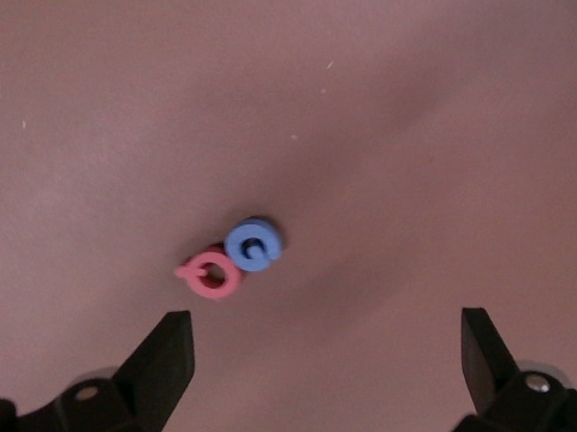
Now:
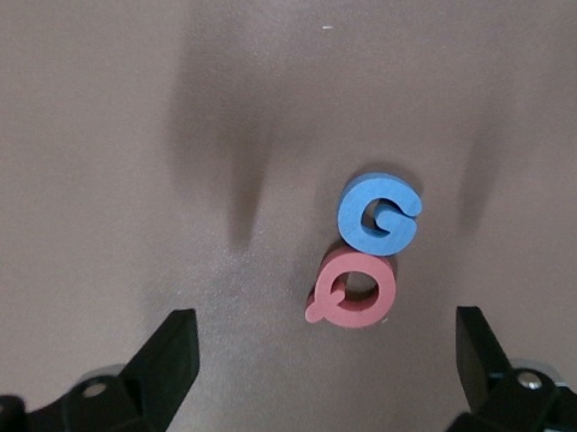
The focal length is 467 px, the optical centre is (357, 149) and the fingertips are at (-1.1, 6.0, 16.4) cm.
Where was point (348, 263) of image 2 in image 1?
[217, 259]
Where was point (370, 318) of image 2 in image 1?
[210, 295]
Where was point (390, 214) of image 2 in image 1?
[258, 250]
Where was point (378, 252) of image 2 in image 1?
[238, 264]
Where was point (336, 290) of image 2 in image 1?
[202, 268]
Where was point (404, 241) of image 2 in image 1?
[256, 268]
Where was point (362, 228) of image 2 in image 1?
[238, 247]
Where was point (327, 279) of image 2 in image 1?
[200, 259]
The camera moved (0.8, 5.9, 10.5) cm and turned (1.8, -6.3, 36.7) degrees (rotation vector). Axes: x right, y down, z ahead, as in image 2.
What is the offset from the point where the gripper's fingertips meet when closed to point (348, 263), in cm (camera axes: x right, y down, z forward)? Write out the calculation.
Same point in image 1: (217, 259)
Lens distortion: small
With the camera's turn undone = (217, 259) rotated by (-1.8, 6.3, -36.7) degrees = (363, 318)
Parallax in y = 318 - 263 = 55 px
Pixels from centre = 318 - 149 = 169 px
Depth = (focal length * move down - pixels from centre * move ahead) / parallax = (467 * 5.9 - 169 * 10.5) / 55 = (2755.3 - 1774.5) / 55 = 980.8 / 55 = 17.8 cm
Right of the camera = (x - centre x) * depth / focal length = (348 - 357) * 17.8 / 467 = -0.3 cm
Down from the camera = (y - centre y) * depth / focal length = (263 - 149) * 17.8 / 467 = 4.3 cm
Offset = (right, down, depth) - fingertips = (-0.3, 4.3, 17.8) - (-1.1, 6.0, 16.4) = (0.8, -1.7, 1.4) cm
If I closed now, would that point be between the fingertips? no
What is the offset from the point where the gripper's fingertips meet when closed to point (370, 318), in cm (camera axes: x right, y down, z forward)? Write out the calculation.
Same point in image 1: (210, 295)
Lens distortion: small
With the camera's turn undone = (210, 295) rotated by (-1.8, 6.3, -36.7) degrees = (379, 351)
Parallax in y = 351 - 318 = 33 px
Pixels from centre = 351 - 149 = 202 px
Depth = (focal length * move down - pixels from centre * move ahead) / parallax = (467 * 5.9 - 202 * 10.5) / 33 = (2755.3 - 2121) / 33 = 634.3 / 33 = 19.2 cm
Right of the camera = (x - centre x) * depth / focal length = (370 - 357) * 19.2 / 467 = 0.5 cm
Down from the camera = (y - centre y) * depth / focal length = (318 - 149) * 19.2 / 467 = 6.9 cm
Offset = (right, down, depth) - fingertips = (0.5, 6.9, 19.2) - (-1.1, 6.0, 16.4) = (1.6, 0.9, 2.8) cm
If I closed now, would that point be between the fingertips? no
